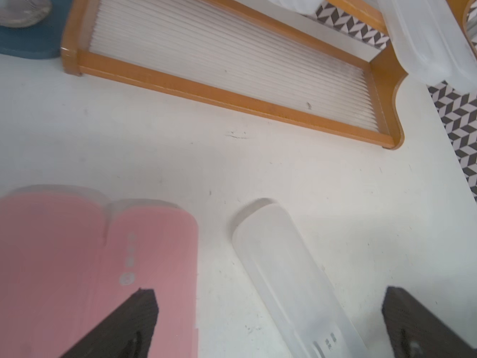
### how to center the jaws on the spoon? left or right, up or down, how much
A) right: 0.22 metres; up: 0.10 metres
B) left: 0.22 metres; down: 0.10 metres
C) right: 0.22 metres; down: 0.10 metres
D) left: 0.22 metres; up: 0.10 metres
D

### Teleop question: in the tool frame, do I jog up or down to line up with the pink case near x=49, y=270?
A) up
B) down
B

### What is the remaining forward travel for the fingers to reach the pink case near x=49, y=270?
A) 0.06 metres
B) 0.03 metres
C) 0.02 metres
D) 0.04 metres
A

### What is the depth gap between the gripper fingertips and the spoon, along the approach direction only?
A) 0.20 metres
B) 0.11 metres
A

